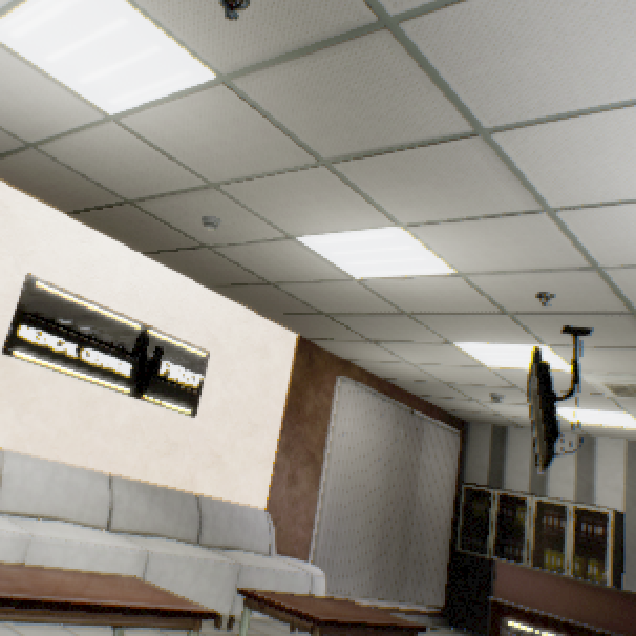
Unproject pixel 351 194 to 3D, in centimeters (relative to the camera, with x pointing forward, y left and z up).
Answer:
(470, -21, 87)

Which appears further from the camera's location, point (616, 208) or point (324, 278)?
point (324, 278)

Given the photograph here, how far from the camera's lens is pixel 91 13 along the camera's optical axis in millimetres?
3101

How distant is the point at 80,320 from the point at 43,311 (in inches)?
16.7

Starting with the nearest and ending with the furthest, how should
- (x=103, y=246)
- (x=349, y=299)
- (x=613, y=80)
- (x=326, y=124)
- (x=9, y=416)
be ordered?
(x=613, y=80), (x=326, y=124), (x=9, y=416), (x=103, y=246), (x=349, y=299)

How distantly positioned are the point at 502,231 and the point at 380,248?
100 centimetres

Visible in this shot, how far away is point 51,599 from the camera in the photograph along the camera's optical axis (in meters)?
3.27

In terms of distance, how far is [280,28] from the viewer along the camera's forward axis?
307 cm

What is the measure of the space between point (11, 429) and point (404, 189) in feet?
12.7

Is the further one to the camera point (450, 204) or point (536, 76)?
point (450, 204)

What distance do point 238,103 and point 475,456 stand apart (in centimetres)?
1015

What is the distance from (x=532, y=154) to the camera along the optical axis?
12.8ft

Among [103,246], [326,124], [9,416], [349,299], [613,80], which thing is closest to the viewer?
[613,80]

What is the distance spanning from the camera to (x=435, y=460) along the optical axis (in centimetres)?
1180

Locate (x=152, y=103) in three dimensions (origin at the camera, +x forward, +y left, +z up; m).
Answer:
(3.90, 1.02, 1.32)

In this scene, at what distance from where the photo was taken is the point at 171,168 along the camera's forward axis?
15.5 ft

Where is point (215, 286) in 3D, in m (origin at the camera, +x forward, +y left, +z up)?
(7.52, 1.19, 0.37)

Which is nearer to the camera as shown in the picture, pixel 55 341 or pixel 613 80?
pixel 613 80

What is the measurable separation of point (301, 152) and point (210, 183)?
0.97m

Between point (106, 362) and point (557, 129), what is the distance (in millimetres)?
4466

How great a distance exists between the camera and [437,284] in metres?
6.20

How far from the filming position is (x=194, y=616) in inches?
159

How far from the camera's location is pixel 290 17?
2995 mm
